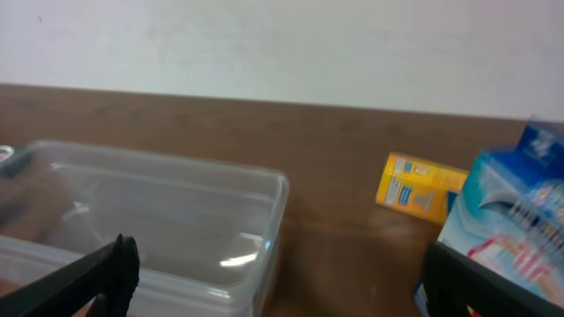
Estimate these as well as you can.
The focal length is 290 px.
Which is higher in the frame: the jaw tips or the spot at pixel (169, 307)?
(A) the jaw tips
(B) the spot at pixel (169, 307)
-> A
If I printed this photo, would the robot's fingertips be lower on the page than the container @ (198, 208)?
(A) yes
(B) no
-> A
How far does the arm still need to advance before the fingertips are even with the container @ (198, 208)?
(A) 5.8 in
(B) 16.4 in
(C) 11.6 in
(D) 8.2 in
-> D
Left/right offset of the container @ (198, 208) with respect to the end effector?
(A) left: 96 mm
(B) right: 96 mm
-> A
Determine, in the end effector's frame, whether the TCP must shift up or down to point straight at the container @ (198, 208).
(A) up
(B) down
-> B
